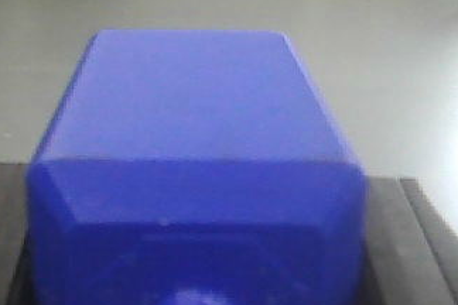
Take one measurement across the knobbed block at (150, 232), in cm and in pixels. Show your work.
Physical span ≈ 4.3 cm
Endpoints: (30, 232), (362, 232)
Span in the image = 362 - 30 = 332 px
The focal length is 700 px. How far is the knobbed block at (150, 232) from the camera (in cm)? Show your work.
Depth = focal length * physical span / span in the image = 700 * 4.3 / 332 = 9.1 cm
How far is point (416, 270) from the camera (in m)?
0.087
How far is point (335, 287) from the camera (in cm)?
8.8
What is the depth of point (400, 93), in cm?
229.9
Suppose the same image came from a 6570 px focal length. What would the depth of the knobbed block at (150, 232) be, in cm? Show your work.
Depth = focal length * physical span / span in the image = 6570 * 4.3 / 332 = 85.1 cm
